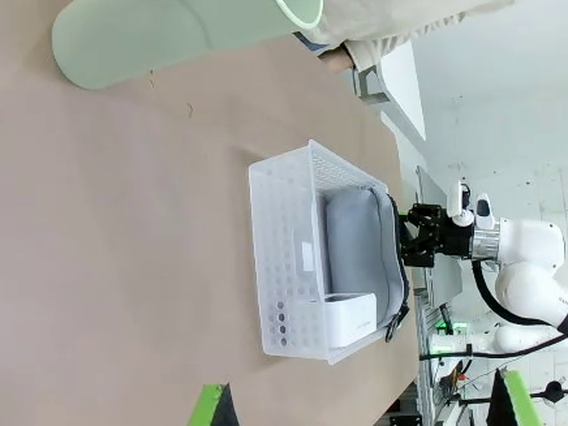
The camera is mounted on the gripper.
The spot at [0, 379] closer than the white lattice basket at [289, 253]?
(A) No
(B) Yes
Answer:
B
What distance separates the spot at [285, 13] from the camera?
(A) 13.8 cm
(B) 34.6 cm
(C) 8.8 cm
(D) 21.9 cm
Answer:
D
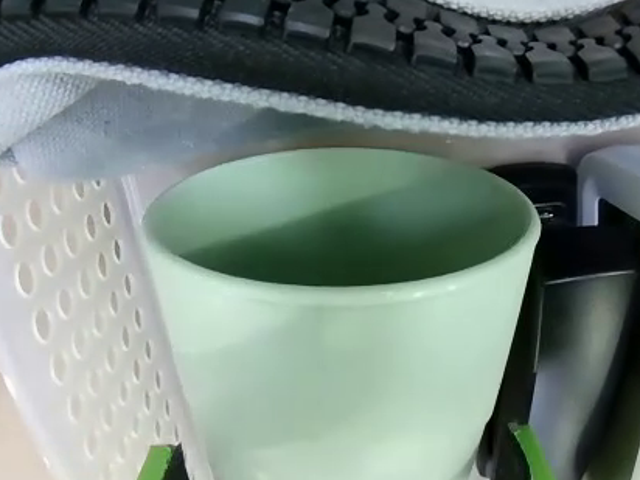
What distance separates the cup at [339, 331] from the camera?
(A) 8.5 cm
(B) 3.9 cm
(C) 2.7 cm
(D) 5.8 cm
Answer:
A
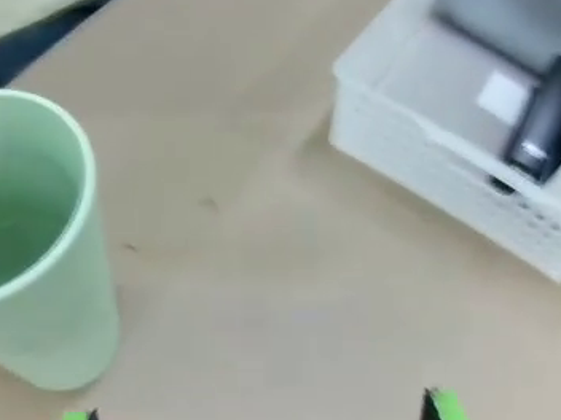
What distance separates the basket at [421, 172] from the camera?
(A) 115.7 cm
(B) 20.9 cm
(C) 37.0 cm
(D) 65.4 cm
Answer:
C
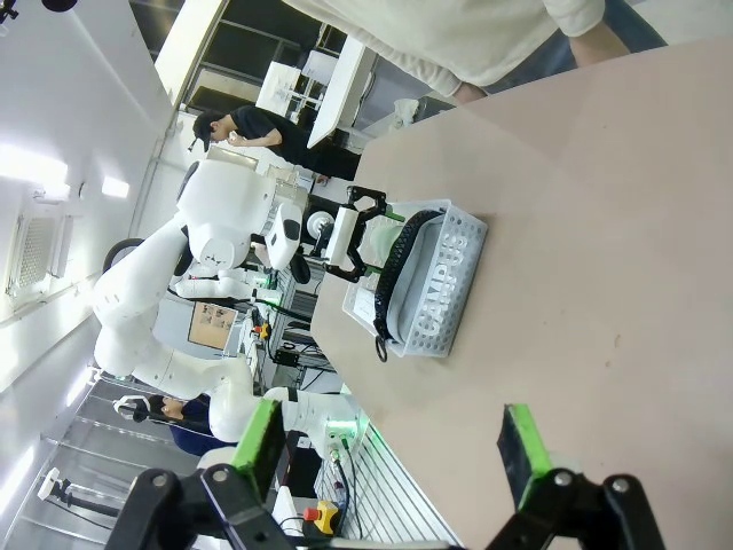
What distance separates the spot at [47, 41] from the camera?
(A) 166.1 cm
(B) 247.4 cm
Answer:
A
